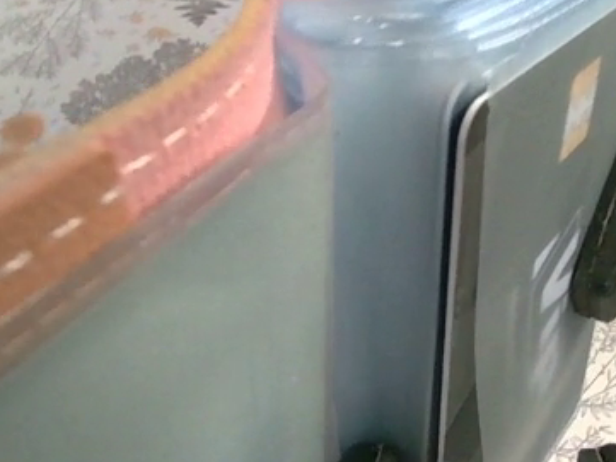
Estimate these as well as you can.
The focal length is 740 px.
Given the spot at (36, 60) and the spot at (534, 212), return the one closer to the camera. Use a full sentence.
When the spot at (36, 60) and the spot at (534, 212) are compared by distance to the camera, the closer is the spot at (534, 212).

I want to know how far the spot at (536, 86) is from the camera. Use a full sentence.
The depth at the spot at (536, 86) is 0.071 m.

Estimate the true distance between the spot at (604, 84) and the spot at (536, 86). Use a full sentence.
The spot at (604, 84) and the spot at (536, 86) sit about 0.021 m from each other.

